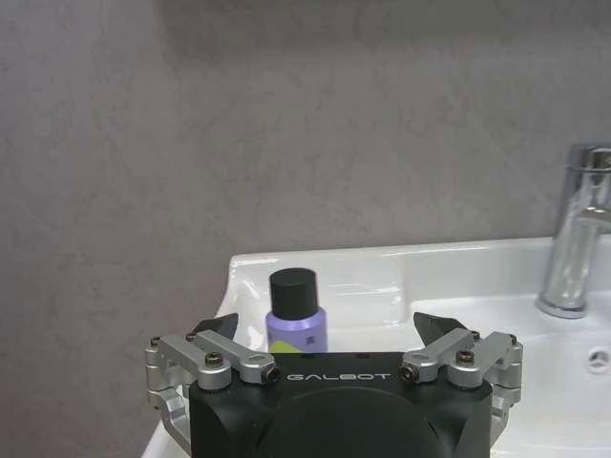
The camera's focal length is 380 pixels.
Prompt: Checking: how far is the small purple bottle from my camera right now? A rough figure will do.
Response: 258 mm

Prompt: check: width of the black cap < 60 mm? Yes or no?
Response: Yes

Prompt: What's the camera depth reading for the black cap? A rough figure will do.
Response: 254 mm

